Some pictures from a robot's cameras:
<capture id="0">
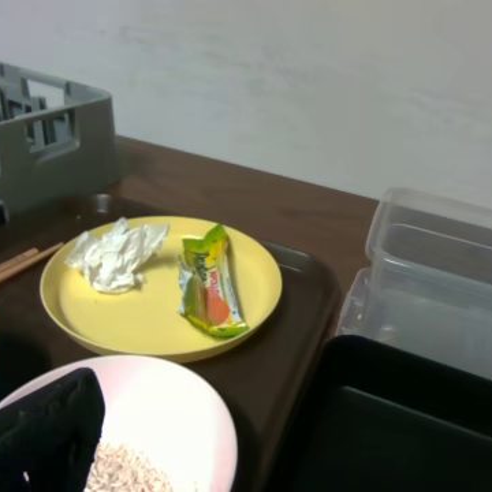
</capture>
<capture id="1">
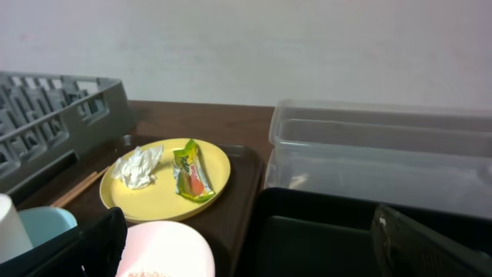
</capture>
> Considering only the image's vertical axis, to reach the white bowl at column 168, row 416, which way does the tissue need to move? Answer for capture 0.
down
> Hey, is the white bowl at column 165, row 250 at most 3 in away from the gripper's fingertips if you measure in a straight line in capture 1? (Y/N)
N
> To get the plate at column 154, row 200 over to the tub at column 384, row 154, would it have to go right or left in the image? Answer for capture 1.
right
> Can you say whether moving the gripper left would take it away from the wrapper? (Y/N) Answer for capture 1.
N
